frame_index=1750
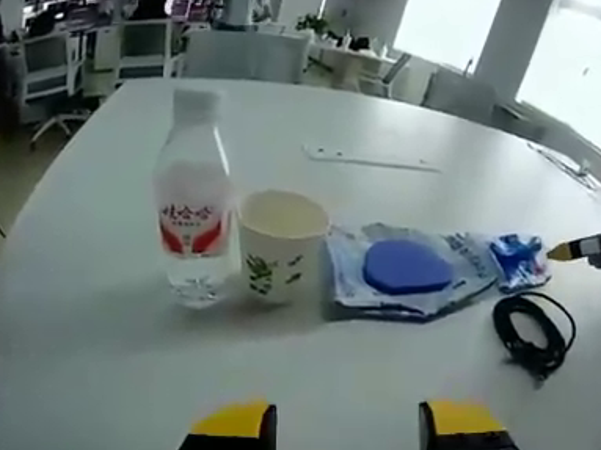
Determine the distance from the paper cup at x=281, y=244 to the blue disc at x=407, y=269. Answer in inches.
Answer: 6.4 inches
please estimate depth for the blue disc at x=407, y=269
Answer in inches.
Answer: 13.2 inches
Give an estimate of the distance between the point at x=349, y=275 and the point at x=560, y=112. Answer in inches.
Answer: 116.9 inches
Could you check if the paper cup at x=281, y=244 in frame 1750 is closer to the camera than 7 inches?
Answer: no
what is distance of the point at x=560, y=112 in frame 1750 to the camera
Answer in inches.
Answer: 81.8 inches
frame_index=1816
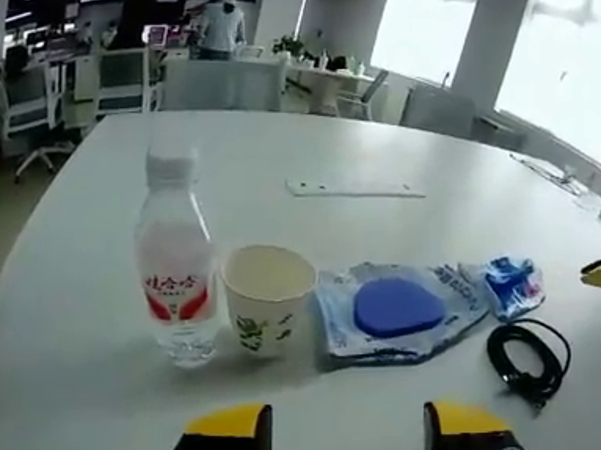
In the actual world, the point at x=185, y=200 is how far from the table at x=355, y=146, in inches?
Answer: 28.7 inches
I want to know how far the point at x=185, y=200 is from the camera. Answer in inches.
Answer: 7.4 inches
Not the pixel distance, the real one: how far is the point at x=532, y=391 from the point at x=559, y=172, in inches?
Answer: 71.4 inches
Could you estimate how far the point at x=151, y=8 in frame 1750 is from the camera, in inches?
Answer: 81.0 inches
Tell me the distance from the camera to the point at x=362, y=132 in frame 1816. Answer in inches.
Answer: 40.5 inches
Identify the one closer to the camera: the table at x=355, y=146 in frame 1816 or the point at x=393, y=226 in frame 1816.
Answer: the point at x=393, y=226 in frame 1816
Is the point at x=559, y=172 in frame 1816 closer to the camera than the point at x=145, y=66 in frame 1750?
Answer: yes
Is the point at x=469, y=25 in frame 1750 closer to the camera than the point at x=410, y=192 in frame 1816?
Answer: no
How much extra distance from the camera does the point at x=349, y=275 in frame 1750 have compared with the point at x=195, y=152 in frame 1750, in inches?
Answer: 4.7 inches
